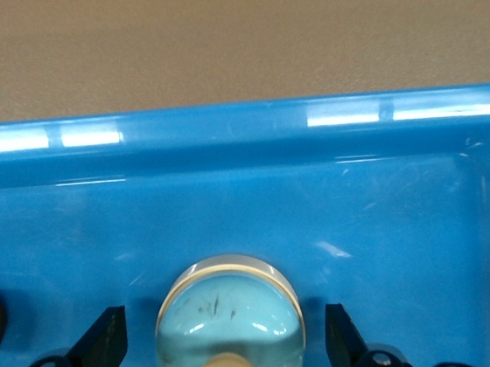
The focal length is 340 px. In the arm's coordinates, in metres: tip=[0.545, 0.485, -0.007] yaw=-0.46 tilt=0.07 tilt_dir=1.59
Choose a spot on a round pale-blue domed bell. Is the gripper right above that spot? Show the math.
Round pale-blue domed bell: at (232, 328)
Where the gripper would land: (225, 311)
Error right in the picture ≈ 0.006 m
Error up in the picture ≈ 0.011 m (measured in the arm's xy plane; from this camera angle, the point appears below the landing spot)
Picture right, in the arm's axes = (cos(yaw), sin(yaw)) = (cos(-0.46), sin(-0.46)) = (0.896, -0.444)
Picture up, in the arm's axes = (-sin(yaw), cos(yaw)) = (0.444, 0.896)
Move = error right × picture right + error up × picture up = 0.006 × (0.896, -0.444) + 0.011 × (0.444, 0.896) = (0.010, 0.007) m
Target = tip + move = (0.545, 0.485) + (0.010, 0.007) = (0.555, 0.492) m
Length of the move = √(0.010² + 0.007²) = 0.012 m
Lined up (within 0.02 m)? 0.012 < 0.02, so yes
